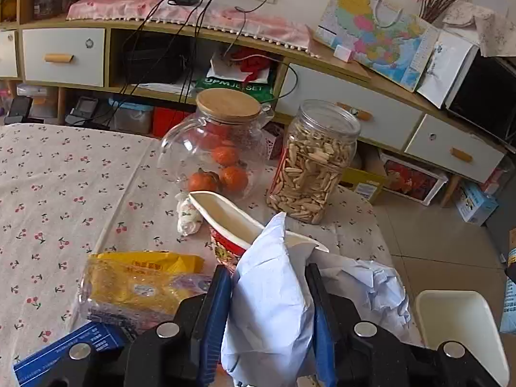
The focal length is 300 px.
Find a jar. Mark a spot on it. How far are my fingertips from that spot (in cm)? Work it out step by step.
Where the fingertips would meet: pixel (266, 278), depth ≈ 13.1 cm
Jar: pixel (319, 144), depth ≈ 35.3 cm
Ahead = object depth − fingertip depth = 35.3 − 13.1 = 22.2 cm
Right of the fingertips ≈ 6.5 cm
Down from the fingertips ≈ -10.4 cm
Straight-line distance = √(ahead² + right² + down²) = √(22.2² + 6.5² + (-10.4)²) = 25.4 cm
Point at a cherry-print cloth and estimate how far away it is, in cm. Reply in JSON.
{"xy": [73, 175], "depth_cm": 36.1}
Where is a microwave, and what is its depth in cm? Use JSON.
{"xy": [496, 96], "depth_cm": 74.2}
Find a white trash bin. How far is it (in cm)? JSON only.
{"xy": [461, 316], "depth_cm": 50.6}
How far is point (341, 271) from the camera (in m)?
0.123
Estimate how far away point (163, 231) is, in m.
0.349
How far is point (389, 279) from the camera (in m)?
0.124
